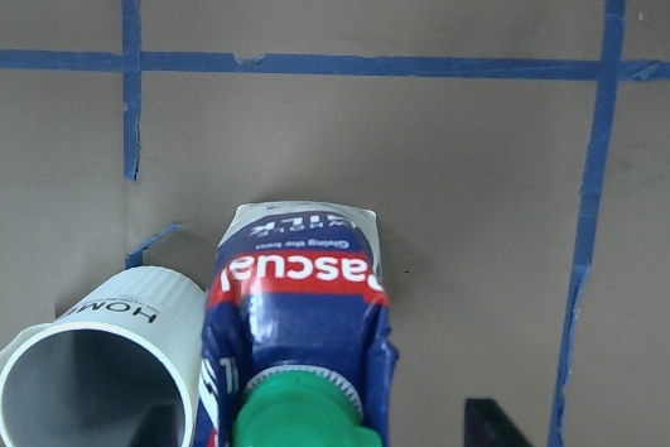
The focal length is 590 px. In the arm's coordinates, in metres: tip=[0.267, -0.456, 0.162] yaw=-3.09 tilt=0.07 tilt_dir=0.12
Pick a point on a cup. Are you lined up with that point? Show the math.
Cup: at (66, 392)
Where the gripper would land: (318, 423)
Offset right in the picture ≈ -0.129 m
Offset up in the picture ≈ -0.047 m (measured in the arm's xy plane; from this camera angle, the point appears above the landing spot)
Picture right, in the arm's axes = (cos(yaw), sin(yaw)) = (cos(-3.09), sin(-3.09)) = (-0.999, -0.052)
Picture up, in the arm's axes = (-sin(yaw), cos(yaw)) = (0.052, -0.999)
Move = offset right × picture right + offset up × picture up = -0.129 × (-0.999, -0.052) + (-0.047) × (0.052, -0.999) = (0.126, 0.054) m
Goal = tip + move = (0.267, -0.456) + (0.126, 0.054) = (0.393, -0.402) m
Distance to move = √(0.126² + 0.054²) = 0.137 m
Lined up (within 0.02 m)? 0.137 ≥ 0.02, so no
